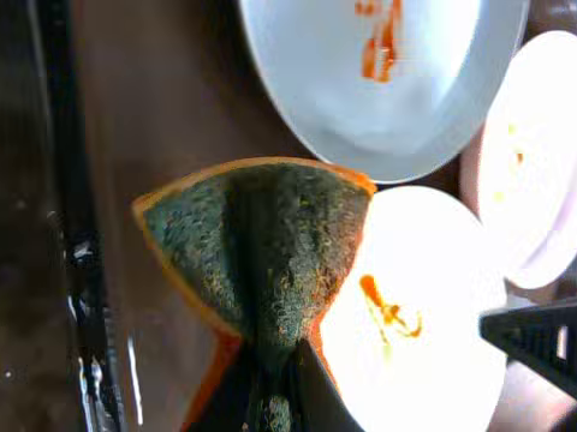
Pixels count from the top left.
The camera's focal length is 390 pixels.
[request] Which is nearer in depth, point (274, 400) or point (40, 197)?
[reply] Point (274, 400).
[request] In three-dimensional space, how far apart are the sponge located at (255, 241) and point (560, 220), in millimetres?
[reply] 351 mm.
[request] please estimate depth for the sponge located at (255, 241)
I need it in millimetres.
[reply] 87 mm.
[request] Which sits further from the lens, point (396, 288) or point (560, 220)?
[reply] Point (560, 220).
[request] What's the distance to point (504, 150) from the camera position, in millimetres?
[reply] 283 mm.
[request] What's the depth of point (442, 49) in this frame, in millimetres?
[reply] 233 mm.
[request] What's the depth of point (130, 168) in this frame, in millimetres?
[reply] 152 mm.
